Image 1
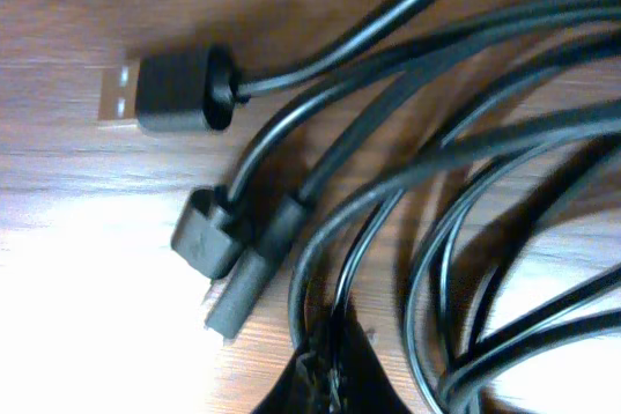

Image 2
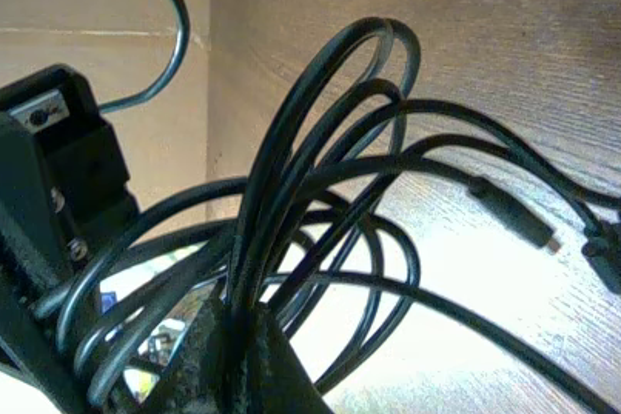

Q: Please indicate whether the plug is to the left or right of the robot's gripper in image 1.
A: Left
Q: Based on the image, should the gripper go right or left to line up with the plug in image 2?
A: Right
